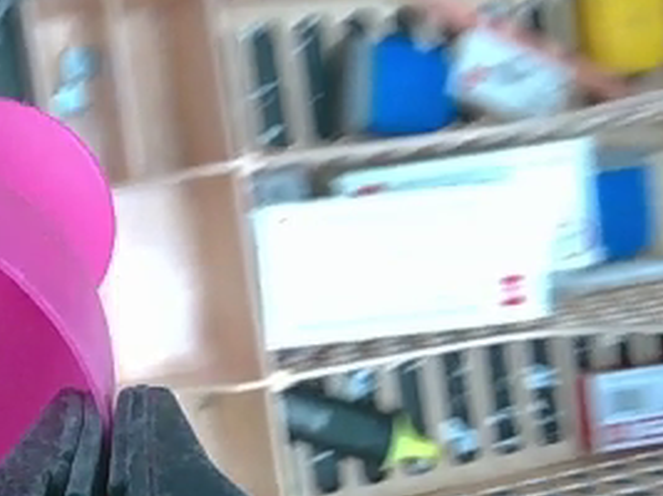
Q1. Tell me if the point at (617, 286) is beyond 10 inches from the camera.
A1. Yes

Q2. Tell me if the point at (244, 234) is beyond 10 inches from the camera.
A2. Yes

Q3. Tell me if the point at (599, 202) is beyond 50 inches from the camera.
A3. No

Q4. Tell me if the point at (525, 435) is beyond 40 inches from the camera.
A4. No

